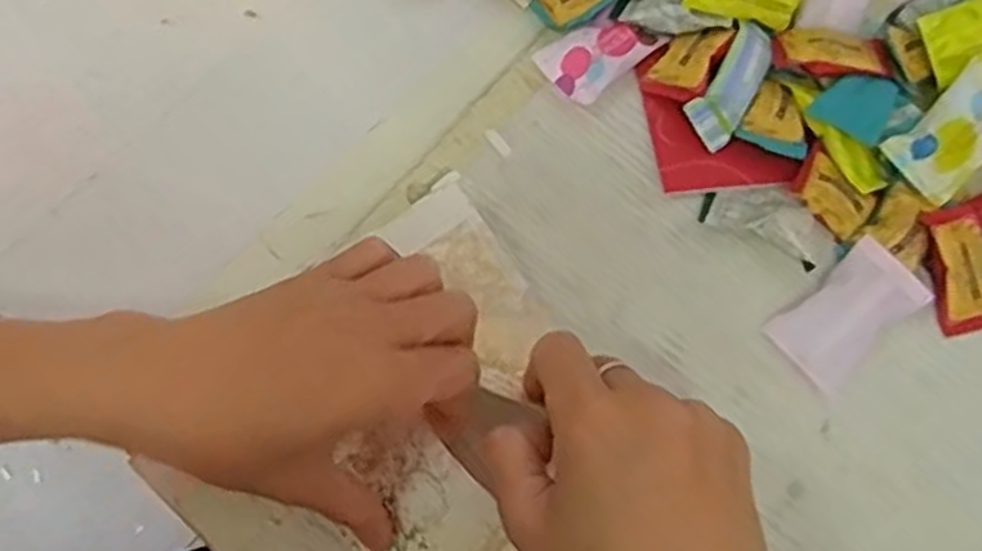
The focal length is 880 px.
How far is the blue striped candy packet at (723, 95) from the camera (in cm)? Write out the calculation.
Edge pixels: (767, 33), (697, 136)
Actual size ≈ 5.9 cm
Size in the image = √((767 - 697)² + (136 - 33)²) = 125 px
Distance from the camera = focal length × actual size / size in the image = 880 × 5.9 / 125 = 41.5 cm
